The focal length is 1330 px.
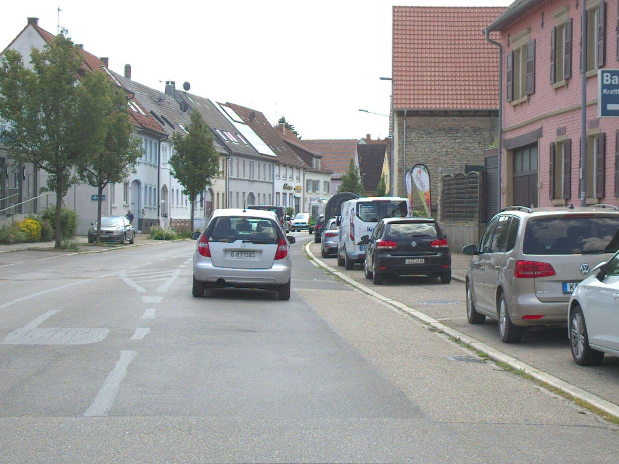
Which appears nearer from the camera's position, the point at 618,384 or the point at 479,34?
the point at 618,384

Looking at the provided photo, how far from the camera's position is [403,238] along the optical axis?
1145 inches

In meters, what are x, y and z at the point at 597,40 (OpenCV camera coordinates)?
(6.66, -4.40, 30.72)

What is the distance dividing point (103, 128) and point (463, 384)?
43.9 metres

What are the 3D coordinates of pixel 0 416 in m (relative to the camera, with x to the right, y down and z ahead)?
(-2.23, 1.33, 9.57)

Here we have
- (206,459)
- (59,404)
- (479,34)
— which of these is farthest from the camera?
(479,34)

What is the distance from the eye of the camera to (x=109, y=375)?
474 inches

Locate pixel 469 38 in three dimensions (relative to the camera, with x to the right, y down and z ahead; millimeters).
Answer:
(8812, -10550, 72848)

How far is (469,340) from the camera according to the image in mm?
16642

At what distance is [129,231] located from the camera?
211 ft

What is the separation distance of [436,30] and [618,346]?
203 feet

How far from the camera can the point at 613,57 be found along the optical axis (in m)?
31.5

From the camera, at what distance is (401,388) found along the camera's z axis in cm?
1168

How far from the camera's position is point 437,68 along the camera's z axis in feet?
235

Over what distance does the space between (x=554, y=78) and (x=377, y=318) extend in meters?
19.5

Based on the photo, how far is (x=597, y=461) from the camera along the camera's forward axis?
834cm

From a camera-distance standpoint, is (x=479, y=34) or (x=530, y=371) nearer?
(x=530, y=371)

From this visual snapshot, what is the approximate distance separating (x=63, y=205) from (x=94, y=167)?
344cm

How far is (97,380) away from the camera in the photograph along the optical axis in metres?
11.6

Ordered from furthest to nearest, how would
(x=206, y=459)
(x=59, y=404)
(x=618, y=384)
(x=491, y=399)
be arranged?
(x=618, y=384)
(x=491, y=399)
(x=59, y=404)
(x=206, y=459)

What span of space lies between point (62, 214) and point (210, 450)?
5798 centimetres

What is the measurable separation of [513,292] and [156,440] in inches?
341

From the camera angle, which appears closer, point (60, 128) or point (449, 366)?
point (449, 366)
